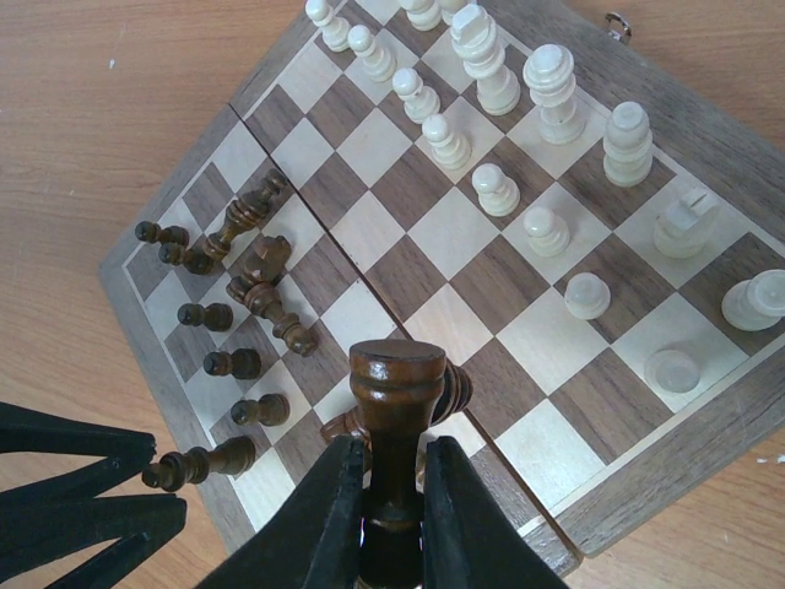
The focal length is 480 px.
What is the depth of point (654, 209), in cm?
17.5
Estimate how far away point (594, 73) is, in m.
0.19
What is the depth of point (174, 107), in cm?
33.9
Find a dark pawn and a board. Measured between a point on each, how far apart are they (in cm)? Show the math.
Dark pawn: pixel (216, 318), depth ≈ 24.7 cm
Board: pixel (570, 438), depth ≈ 17.6 cm
Offset across the image ≈ 16.1 cm
Depth offset = 24.7 − 17.6 = 7.1 cm
Straight-line distance = √(offset across the image² + depth offset²) = √(16.1² + 7.1²) = 17.6 cm
